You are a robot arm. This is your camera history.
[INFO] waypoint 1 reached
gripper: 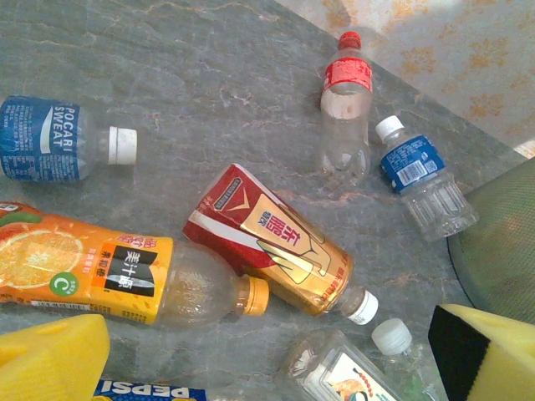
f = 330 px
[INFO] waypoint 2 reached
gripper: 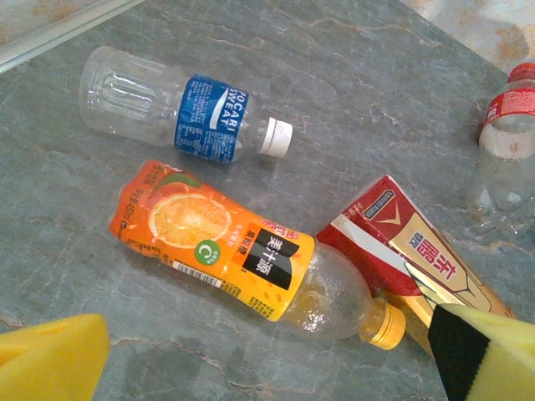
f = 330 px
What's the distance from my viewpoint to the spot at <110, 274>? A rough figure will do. 9 inches
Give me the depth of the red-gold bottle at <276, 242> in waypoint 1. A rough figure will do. 10 inches
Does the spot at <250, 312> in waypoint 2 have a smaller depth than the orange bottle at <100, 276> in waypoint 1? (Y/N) N
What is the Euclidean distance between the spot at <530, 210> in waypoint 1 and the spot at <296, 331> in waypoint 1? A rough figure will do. 11 inches
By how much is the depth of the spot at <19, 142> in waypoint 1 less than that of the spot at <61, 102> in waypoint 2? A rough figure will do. 2 inches
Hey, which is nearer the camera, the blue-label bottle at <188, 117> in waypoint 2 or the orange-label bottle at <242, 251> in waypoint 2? the orange-label bottle
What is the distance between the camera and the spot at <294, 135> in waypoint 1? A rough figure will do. 16 inches
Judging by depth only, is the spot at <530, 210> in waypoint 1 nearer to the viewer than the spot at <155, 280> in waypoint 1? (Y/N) N
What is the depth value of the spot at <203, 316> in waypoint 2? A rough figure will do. 9 inches
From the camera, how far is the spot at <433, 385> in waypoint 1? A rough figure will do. 13 inches
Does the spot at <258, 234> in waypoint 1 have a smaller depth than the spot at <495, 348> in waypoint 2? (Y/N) N
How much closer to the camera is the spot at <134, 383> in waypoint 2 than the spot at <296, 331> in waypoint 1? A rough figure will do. 4 inches
